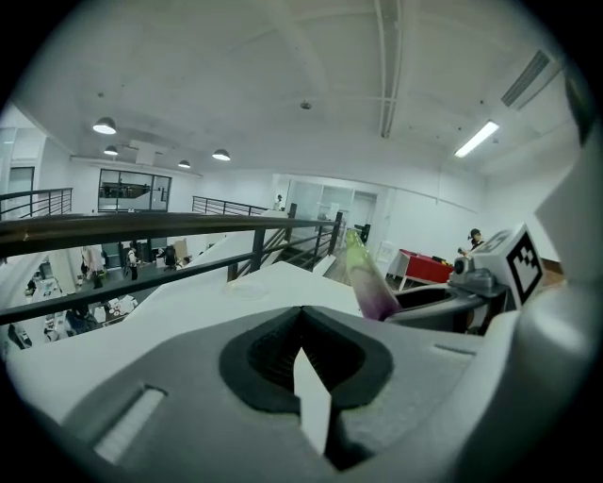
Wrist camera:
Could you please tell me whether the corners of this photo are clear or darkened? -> The corners are darkened, leaving a rounded view in the middle.
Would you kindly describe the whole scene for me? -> This is a wide-angle view from an upper level of a bright indoor space with white walls and a white ceiling. A grey gripper fills the foreground, with a green and purple object and a black-and-white marker to the right. Beyond a railing on the left, people can be seen on a lower floor.
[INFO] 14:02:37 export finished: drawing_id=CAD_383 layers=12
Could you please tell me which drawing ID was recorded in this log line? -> CAD_383
What distance separates the spot seen at <370, 284> from the camera, in m? Just the number. -> 0.13
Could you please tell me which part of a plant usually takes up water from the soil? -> The roots usually take up water from the soil.
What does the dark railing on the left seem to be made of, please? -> It seems to be made of dark-painted metal.
For this image, determine the depth of the spot seen at <246, 286>. Use m. Just the number. -> 0.56
